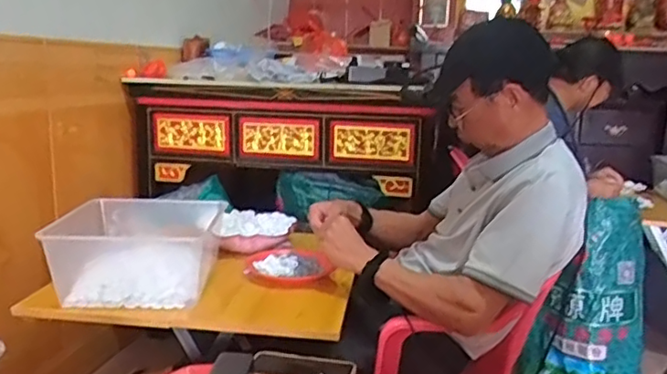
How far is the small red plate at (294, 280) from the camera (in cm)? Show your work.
Opposite edges: (246, 266), (335, 267)
Real span ~ 20.0 cm
Span in pixels = sqrt((335 - 246)**2 + (267 - 266)**2) = 89 px
Focal length ~ 600 px
Distance = focal length * real span / span in pixels = 600 * 20.0 / 89 = 134.8 cm
